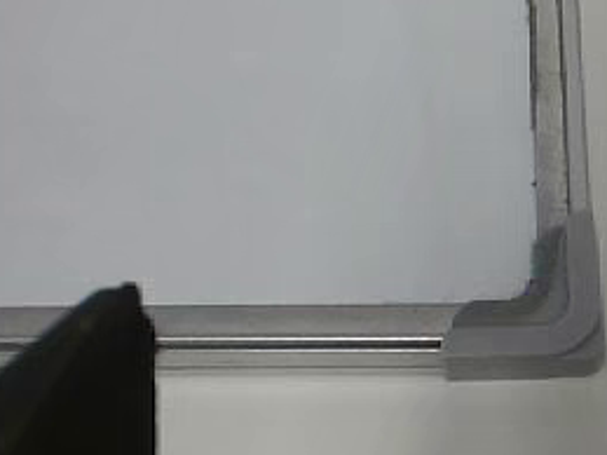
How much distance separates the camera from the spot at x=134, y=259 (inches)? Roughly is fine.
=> 15 in
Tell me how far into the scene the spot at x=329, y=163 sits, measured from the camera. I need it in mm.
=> 382 mm
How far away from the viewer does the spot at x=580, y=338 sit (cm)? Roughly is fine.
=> 33 cm
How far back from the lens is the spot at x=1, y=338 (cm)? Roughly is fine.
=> 36 cm
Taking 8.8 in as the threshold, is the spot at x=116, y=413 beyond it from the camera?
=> No
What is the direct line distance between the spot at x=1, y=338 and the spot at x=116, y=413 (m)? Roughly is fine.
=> 0.26 m
